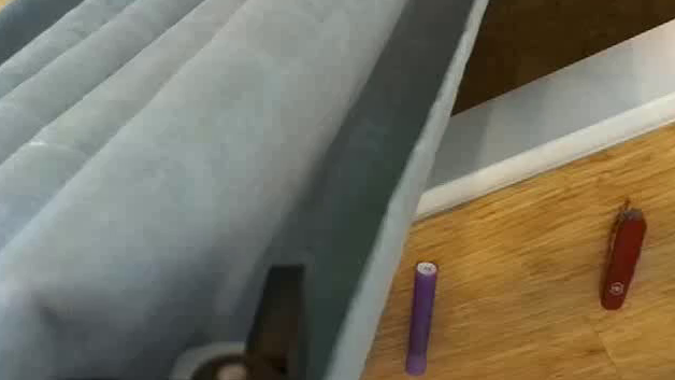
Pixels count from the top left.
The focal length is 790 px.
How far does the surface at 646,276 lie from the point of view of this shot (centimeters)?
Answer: 61.3 centimetres.
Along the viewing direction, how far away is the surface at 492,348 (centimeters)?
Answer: 68.8 centimetres.
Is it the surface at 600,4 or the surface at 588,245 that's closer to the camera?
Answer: The surface at 588,245.
